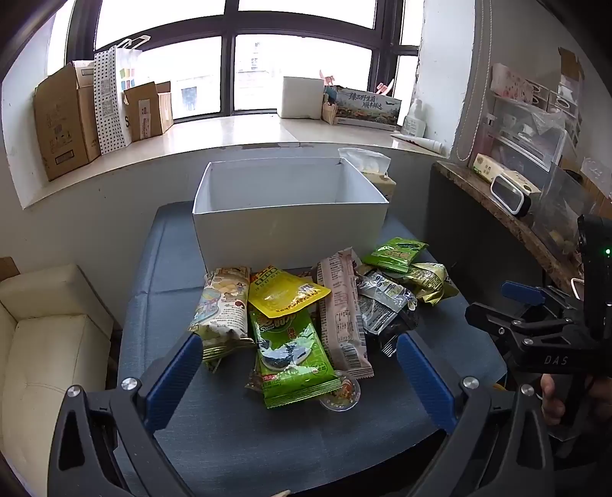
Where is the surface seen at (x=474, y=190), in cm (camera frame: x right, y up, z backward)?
(49.5, 21.3, -51.6)

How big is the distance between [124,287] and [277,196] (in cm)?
62.9

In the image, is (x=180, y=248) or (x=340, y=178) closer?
(x=180, y=248)

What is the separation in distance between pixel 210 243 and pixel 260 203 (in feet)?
0.718

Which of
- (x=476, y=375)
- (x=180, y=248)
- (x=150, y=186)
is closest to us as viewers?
(x=476, y=375)

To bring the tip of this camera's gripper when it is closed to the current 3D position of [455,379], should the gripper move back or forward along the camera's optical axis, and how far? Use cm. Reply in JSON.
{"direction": "back", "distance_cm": 6.4}

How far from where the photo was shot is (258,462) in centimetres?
18.0

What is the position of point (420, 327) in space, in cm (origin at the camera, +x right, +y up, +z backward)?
(18.2, -9.5, -32.0)

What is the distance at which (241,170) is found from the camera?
44.4 cm

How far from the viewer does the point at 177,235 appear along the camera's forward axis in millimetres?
434

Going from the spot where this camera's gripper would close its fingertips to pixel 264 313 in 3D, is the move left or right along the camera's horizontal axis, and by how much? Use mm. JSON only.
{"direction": "left", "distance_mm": 42}

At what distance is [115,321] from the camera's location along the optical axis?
0.740 meters

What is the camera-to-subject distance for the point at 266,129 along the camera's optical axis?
0.625 metres

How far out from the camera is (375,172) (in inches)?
20.65

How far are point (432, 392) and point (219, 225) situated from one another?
29.7cm

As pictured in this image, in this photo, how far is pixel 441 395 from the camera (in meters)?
0.064

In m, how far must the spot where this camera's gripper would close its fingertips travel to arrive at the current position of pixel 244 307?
0.131

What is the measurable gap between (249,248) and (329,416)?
0.250 m

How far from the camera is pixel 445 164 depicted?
628 millimetres

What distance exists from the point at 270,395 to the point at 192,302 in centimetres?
18.7

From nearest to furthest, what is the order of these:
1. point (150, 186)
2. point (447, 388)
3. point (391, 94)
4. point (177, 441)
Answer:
1. point (447, 388)
2. point (177, 441)
3. point (150, 186)
4. point (391, 94)

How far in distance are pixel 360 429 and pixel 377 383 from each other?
2.55 inches

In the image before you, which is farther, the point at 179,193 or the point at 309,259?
the point at 179,193

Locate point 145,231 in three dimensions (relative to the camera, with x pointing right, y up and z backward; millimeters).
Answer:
(-438, 96, -549)

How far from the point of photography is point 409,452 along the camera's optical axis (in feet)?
0.639

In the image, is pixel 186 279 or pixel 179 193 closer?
pixel 186 279

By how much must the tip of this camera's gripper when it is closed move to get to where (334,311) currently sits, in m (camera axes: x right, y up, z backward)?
(0.039, -0.021, -0.145)
